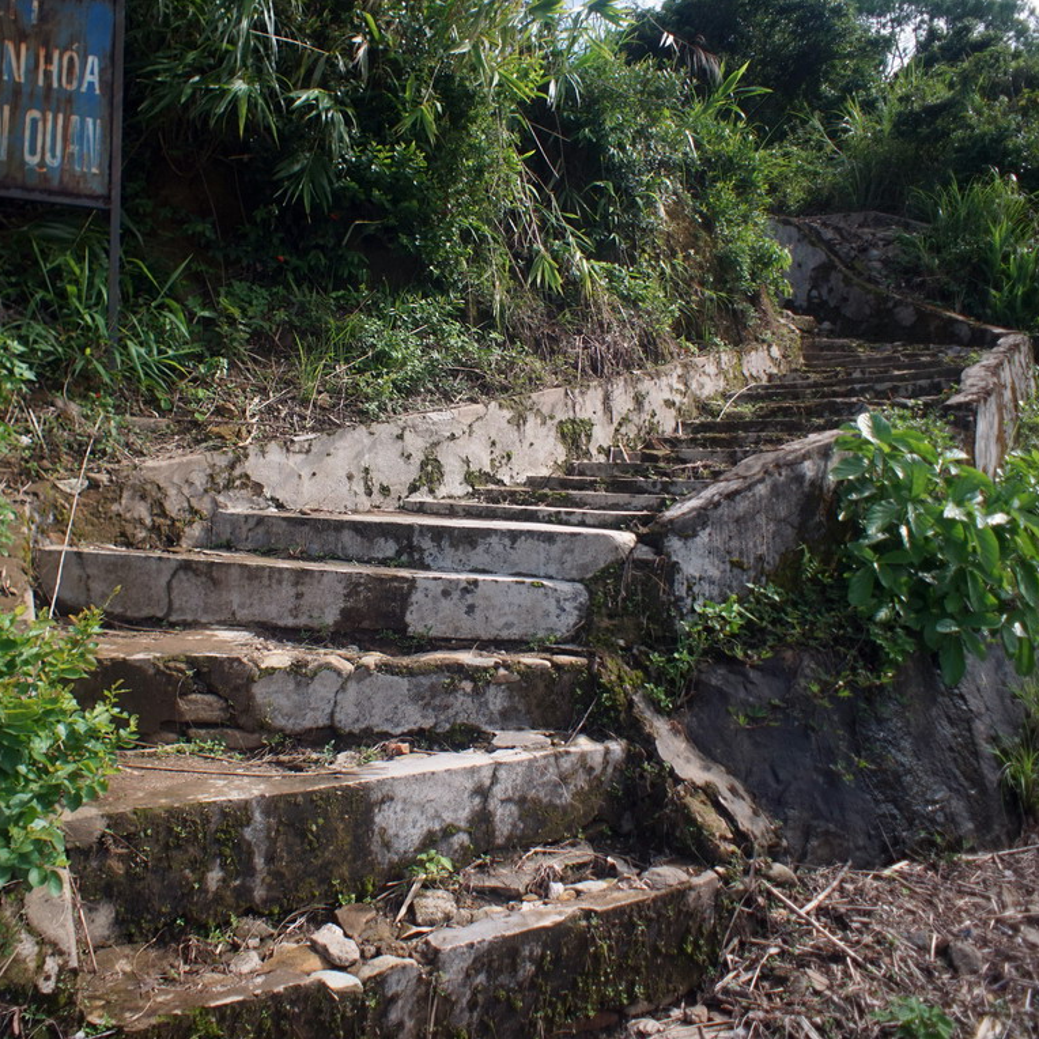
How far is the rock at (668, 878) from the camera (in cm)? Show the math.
Endpoints: (643, 881), (687, 872)
Actual size ~ 12.2 cm
Apparent size = sqrt((687 - 643)**2 + (881 - 872)**2) = 45 px
Focal length ~ 960 px
Distance from the camera = focal length * actual size / apparent size = 960 * 12.2 / 45 = 260.3 cm
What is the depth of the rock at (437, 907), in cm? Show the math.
Endpoints: (412, 907), (457, 907)
Actual size ~ 11.2 cm
Apparent size = 457 - 412 = 45 px
Distance from the camera = focal length * actual size / apparent size = 960 * 11.2 / 45 = 238.9 cm
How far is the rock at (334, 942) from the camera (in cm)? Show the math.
Endpoints: (317, 929), (355, 965)
Actual size ~ 12.0 cm
Apparent size = sqrt((355 - 317)**2 + (965 - 929)**2) = 52 px
Distance from the camera = focal length * actual size / apparent size = 960 * 12.0 / 52 = 221.5 cm
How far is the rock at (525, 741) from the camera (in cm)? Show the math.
Endpoints: (490, 741), (552, 741)
Actual size ~ 18.2 cm
Apparent size = 552 - 490 = 62 px
Distance from the camera = focal length * actual size / apparent size = 960 * 18.2 / 62 = 281.8 cm
